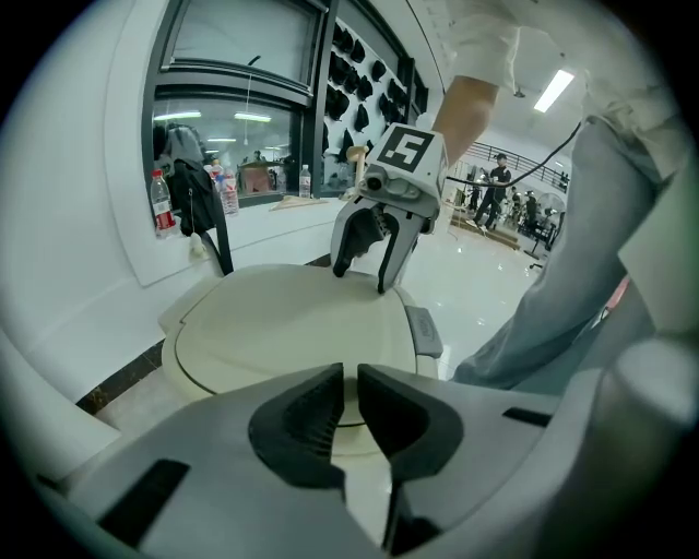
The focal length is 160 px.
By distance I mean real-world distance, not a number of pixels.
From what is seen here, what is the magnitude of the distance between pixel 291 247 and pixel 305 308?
0.66 metres

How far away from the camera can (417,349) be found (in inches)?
5.38

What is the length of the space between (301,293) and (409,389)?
15.0 cm

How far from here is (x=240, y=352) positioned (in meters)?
0.12

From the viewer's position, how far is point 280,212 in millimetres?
708

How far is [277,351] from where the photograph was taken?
0.426ft

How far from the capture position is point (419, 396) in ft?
0.20

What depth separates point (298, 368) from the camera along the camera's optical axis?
0.399 feet

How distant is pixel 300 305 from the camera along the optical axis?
17.0 centimetres

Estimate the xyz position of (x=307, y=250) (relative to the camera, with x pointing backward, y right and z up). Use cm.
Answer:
(-85.3, -21.0, 16.9)

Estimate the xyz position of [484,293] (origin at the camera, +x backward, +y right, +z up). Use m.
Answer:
(-1.177, 1.189, -0.094)

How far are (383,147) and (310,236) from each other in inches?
28.50

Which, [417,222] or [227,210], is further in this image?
[227,210]

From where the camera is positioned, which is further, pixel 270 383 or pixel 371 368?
pixel 371 368

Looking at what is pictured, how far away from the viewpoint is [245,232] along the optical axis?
56.4cm

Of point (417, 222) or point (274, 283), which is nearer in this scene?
point (417, 222)

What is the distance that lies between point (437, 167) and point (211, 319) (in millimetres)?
278
